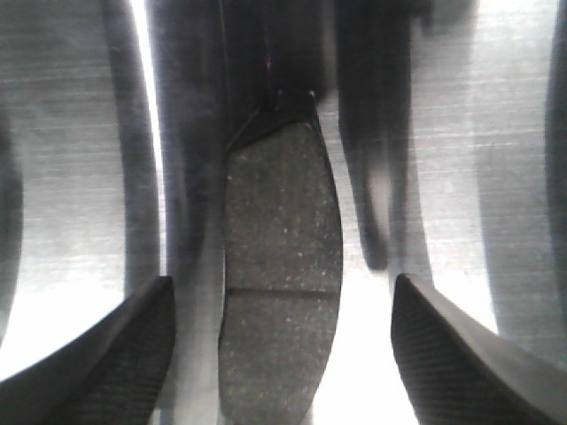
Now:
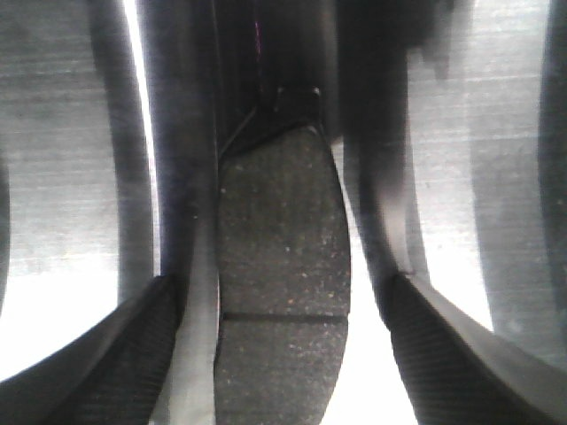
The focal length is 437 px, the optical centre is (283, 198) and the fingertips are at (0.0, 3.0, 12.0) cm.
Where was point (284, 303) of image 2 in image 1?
[282, 279]
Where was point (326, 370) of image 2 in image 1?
[320, 343]
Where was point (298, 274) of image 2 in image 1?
[294, 253]
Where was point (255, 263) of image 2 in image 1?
[257, 243]
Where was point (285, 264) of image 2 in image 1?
[283, 244]
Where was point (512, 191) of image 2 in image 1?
[517, 184]
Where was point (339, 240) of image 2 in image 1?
[331, 222]
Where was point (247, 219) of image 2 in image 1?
[250, 203]
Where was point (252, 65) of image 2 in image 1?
[255, 71]
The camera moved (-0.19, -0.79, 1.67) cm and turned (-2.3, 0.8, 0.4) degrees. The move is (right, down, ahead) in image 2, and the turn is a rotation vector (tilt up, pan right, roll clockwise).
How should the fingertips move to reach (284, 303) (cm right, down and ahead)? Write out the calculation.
Match in image 1: (282, 279)
Lens distortion: small
Corrected for the turn = (282, 279) rotated by (2.3, -0.8, -0.4) degrees = (276, 261)
Parallax in y = 261 - 303 = -42 px
Pixels from centre = 261 - 198 = 63 px
Depth = (focal length * move down - pixels from centre * move ahead) / parallax = (437 * (-0.79) - 63 * 1.67) / (-42) = (-345.23 - 105.21) / (-42) = -450.44 / (-42) = 10.7 cm
Right of the camera = (x - centre x) * depth / focal length = (284 - 283) * 10.7 / 437 = 0.0 cm
Down from the camera = (y - centre y) * depth / focal length = (303 - 198) * 10.7 / 437 = 2.6 cm
From the fingertips = (right, down, depth) - fingertips = (0.0, 2.6, 10.7) - (0.0, 3.0, 12.0) = (0.0, -0.4, -1.3) cm
Is that point where the fingertips would close? yes
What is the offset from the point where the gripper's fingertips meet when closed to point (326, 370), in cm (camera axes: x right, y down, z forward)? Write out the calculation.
Match in image 1: (320, 343)
Lens distortion: small
Corrected for the turn = (320, 343) rotated by (2.3, -0.8, -0.4) degrees = (314, 323)
Parallax in y = 323 - 370 = -47 px
Pixels from centre = 323 - 198 = 125 px
Depth = (focal length * move down - pixels from centre * move ahead) / parallax = (437 * (-0.79) - 125 * 1.67) / (-47) = (-345.23 - 208.75) / (-47) = -553.98 / (-47) = 11.8 cm
Right of the camera = (x - centre x) * depth / focal length = (326 - 283) * 11.8 / 437 = 1.2 cm
Down from the camera = (y - centre y) * depth / focal length = (370 - 198) * 11.8 / 437 = 4.6 cm
From the fingertips = (right, down, depth) - fingertips = (1.2, 4.6, 11.8) - (0.0, 3.0, 12.0) = (1.2, 1.6, -0.2) cm
Is that point where the fingertips would close? maybe
